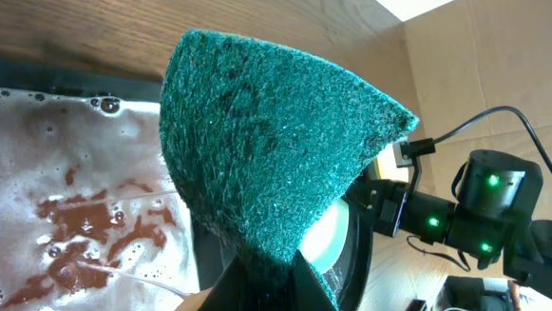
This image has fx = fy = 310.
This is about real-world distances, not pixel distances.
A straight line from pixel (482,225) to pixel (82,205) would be 401 mm long.
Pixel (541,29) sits 795 mm from the camera.
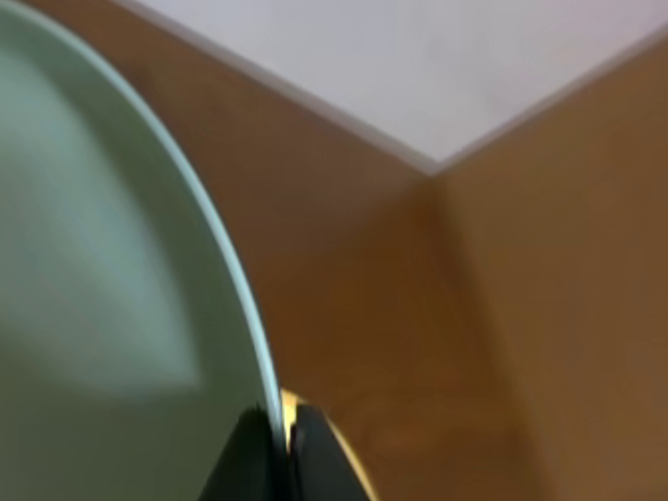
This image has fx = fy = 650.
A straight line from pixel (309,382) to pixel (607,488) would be 336 mm long.
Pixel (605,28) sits 679 mm from the camera.
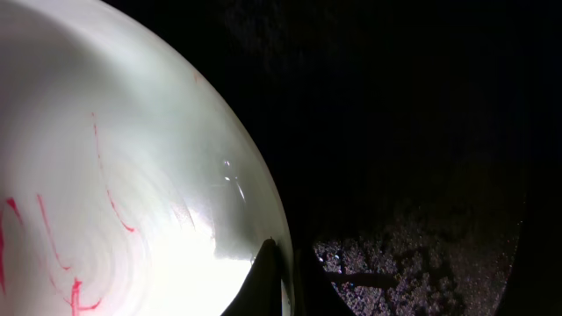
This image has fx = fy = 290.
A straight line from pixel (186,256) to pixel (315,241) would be 48 mm long.
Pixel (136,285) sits 111 mm from the camera.
